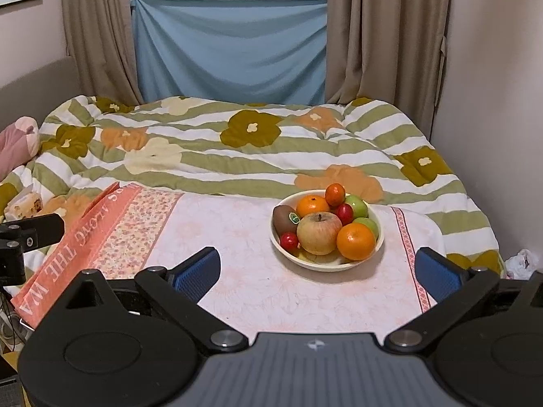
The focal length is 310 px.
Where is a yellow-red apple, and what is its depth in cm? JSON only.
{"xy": [319, 232], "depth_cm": 45.6}
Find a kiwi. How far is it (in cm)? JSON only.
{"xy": [284, 218], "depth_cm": 50.4}
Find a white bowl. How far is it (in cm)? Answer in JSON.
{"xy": [331, 266], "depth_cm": 43.8}
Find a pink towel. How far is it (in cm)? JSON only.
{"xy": [238, 228], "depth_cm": 53.9}
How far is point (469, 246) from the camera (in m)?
0.743
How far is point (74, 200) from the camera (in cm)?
82.6
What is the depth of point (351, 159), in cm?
108.4
